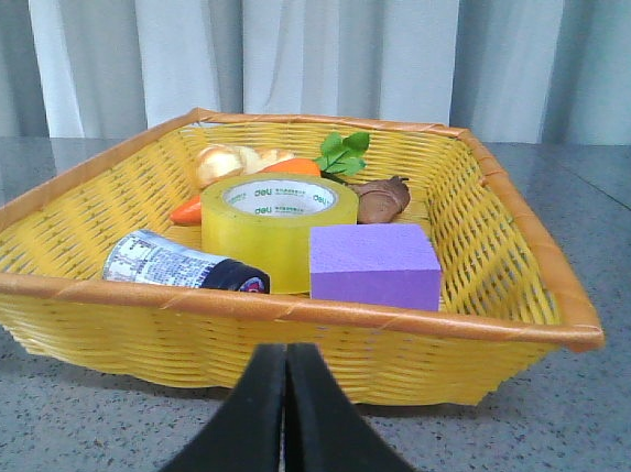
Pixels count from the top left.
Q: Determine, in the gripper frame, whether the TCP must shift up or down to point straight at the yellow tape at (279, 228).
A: For pointing at the yellow tape at (279, 228), the required vertical shift in the gripper's own frame is down.
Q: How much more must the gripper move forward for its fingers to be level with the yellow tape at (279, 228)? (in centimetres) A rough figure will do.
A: 21 cm more.
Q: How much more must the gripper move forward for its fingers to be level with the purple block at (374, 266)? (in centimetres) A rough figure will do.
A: 14 cm more.
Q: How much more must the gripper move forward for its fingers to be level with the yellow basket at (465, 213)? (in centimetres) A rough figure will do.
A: 29 cm more.
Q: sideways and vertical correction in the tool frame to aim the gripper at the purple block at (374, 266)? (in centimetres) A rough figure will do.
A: The in-plane displacement from the gripper axis to the purple block at (374, 266) amounts to 4 cm to the right and 3 cm down.
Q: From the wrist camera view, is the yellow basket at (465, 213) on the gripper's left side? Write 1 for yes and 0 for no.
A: 0
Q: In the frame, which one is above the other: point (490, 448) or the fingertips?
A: In the frame, the fingertips are above point (490, 448).
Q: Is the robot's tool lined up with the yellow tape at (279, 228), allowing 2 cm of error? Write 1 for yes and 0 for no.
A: 0
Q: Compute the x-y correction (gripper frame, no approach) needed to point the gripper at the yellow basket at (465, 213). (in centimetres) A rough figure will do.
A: It's 13 cm to the right and 4 cm down.
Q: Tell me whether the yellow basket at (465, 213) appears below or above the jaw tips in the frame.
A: In the frame, the yellow basket at (465, 213) is above the jaw tips.
